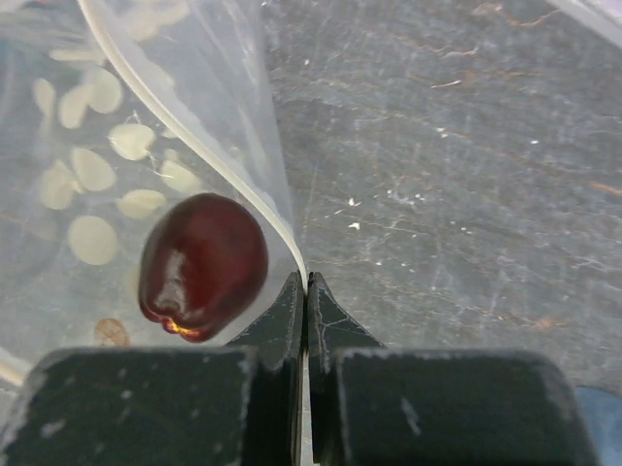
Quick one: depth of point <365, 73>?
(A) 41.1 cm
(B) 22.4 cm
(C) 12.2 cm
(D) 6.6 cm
A
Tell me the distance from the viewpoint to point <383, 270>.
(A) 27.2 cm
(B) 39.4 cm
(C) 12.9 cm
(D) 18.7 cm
B
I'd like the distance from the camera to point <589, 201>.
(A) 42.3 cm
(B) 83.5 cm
A
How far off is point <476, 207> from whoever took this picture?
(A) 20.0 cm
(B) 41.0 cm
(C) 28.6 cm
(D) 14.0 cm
B
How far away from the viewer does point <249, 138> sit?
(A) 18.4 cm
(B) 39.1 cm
B
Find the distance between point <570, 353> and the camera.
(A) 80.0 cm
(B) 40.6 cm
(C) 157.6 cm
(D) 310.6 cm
B
